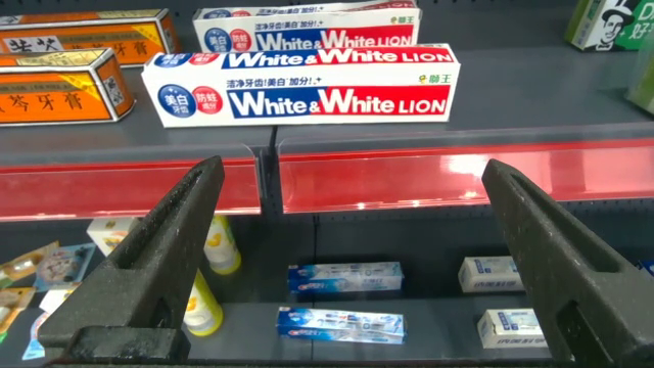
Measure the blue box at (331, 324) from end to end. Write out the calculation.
Physical size ≈ 20.3 cm
Edge pixels: (277, 321), (404, 330)
Size in pixels = sqrt((404 - 277)^2 + (330 - 321)^2) = 127 px
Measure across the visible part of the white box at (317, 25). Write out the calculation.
Physical size ≈ 20.7 cm
Edge pixels: (195, 30), (419, 21)
Size in pixels = sqrt((419 - 195)^2 + (30 - 21)^2) = 224 px
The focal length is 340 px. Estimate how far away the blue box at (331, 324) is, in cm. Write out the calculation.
Distance from the camera = focal length * physical size / size in pixels = 340 * 20.3 / 127 = 54.3 cm
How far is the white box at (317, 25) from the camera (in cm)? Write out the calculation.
Distance from the camera = focal length * physical size / size in pixels = 340 * 20.7 / 224 = 31.4 cm
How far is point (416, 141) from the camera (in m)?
0.226
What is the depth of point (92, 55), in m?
0.243
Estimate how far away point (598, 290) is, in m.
0.073
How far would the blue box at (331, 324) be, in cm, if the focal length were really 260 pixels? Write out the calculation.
Distance from the camera = focal length * physical size / size in pixels = 260 * 20.3 / 127 = 41.6 cm
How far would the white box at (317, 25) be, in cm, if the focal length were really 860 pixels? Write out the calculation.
Distance from the camera = focal length * physical size / size in pixels = 860 * 20.7 / 224 = 79.5 cm
